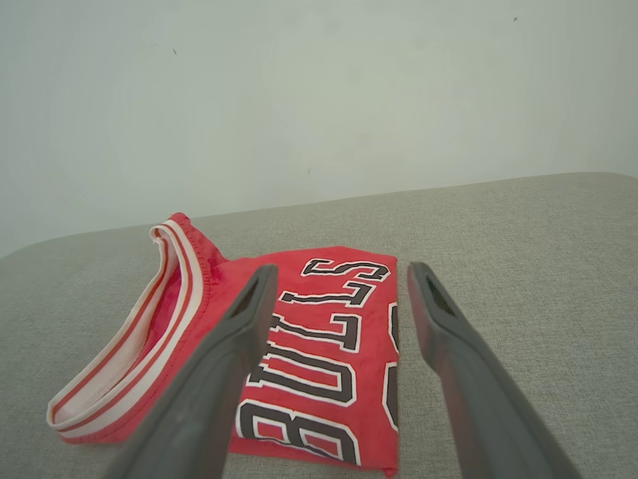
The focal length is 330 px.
### What's the distance to point <532, 165> from the camera position?
(A) 23.0 inches
(B) 41.3 inches
A

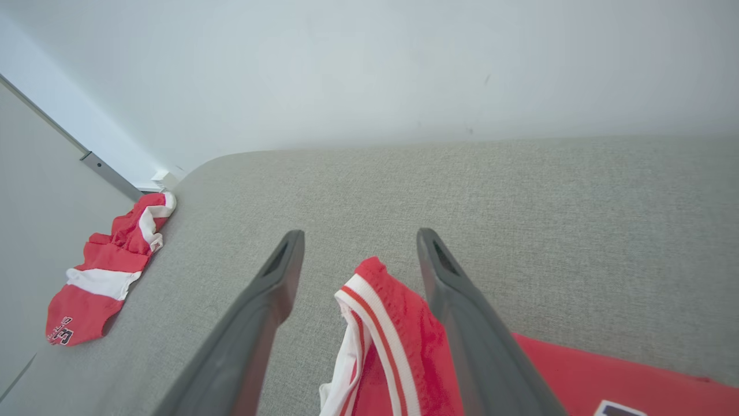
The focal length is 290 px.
### What's the distance to point <332, 125> from the camera position?
(A) 12.8 inches
(B) 23.6 inches
(C) 80.3 inches
(D) 43.5 inches
B

